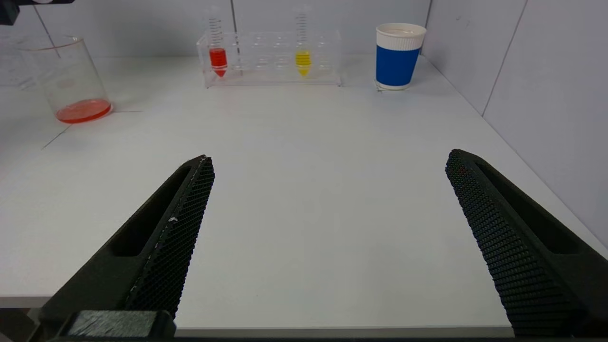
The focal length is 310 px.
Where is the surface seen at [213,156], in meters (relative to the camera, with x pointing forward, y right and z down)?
(0.368, -0.111, -0.022)

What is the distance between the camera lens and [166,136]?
408mm

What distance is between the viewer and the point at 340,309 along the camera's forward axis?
218mm

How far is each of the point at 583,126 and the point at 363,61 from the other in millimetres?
422

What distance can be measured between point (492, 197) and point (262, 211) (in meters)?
0.226

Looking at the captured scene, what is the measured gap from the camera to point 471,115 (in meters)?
0.446

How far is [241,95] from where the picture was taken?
50.6 centimetres

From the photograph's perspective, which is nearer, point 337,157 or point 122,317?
point 122,317

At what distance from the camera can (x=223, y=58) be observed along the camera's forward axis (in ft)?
1.705

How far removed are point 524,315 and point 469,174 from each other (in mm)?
47

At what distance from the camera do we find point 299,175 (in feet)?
1.114

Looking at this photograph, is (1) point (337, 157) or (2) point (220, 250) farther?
(1) point (337, 157)

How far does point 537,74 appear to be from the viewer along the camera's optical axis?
0.337m

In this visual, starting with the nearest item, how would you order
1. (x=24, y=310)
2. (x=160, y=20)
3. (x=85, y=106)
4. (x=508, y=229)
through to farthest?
(x=508, y=229) → (x=24, y=310) → (x=85, y=106) → (x=160, y=20)

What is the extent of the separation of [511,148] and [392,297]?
0.271m

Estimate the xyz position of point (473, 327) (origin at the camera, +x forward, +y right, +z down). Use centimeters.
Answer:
(20.7, 11.3, 10.3)

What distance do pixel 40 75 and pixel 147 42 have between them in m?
0.313

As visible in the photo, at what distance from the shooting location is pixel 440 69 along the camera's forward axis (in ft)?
1.910

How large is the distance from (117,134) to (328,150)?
0.285m

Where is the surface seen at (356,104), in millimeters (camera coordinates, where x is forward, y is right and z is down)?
(474, 77, -108)

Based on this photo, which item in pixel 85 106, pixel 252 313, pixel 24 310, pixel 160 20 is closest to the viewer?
pixel 252 313

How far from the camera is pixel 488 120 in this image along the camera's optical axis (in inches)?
16.89

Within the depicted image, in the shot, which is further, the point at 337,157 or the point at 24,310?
the point at 337,157
